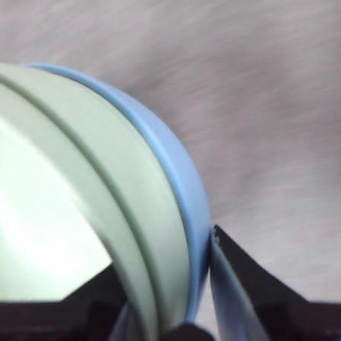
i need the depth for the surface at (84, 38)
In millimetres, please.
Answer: I'd say 264 millimetres.
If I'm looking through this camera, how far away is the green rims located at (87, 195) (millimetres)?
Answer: The depth is 75 millimetres.
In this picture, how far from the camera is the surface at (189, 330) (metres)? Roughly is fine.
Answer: It's 0.07 metres away.
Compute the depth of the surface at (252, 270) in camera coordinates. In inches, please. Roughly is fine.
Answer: Around 4 inches.
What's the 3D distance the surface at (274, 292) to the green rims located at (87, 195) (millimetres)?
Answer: I get 51 millimetres.
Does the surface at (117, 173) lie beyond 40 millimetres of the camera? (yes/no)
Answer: Yes
